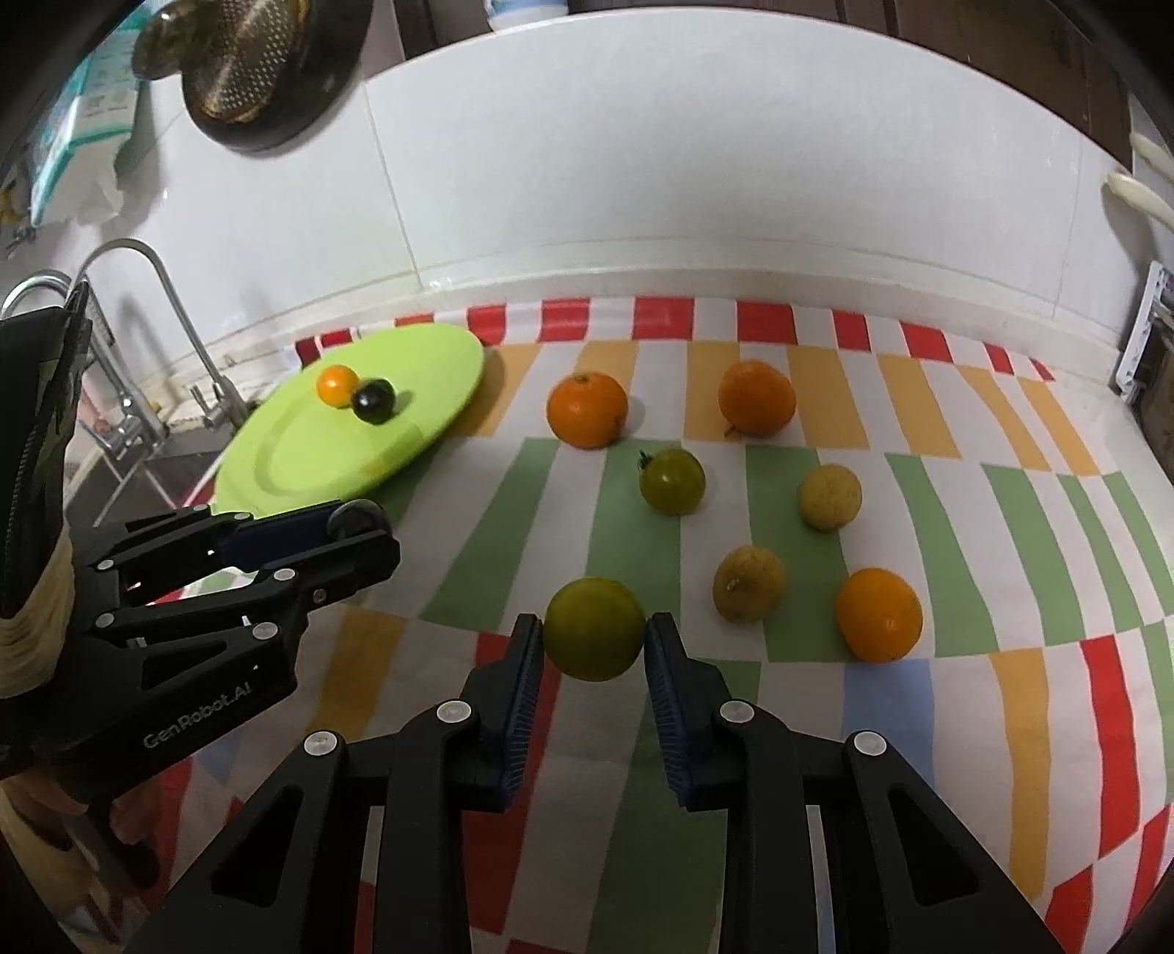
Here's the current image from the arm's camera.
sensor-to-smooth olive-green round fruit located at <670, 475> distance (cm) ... 18
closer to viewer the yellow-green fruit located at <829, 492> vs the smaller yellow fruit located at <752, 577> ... smaller yellow fruit
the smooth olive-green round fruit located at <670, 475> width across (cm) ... 3
